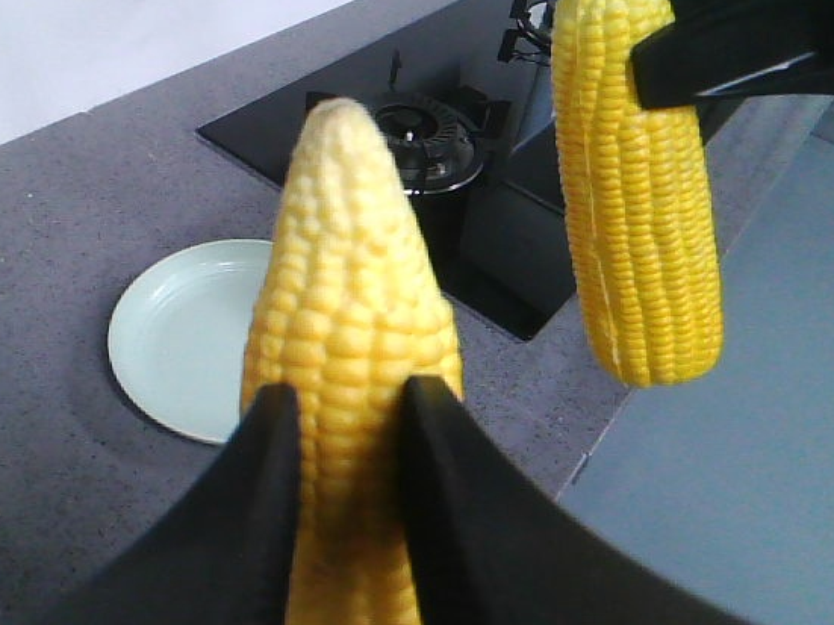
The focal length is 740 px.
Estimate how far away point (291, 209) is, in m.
0.119
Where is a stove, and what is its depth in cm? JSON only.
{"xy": [456, 85], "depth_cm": 89.0}
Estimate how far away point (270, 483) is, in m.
0.085
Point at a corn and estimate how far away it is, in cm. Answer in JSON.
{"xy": [354, 318], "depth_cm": 11.1}
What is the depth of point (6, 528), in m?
0.453
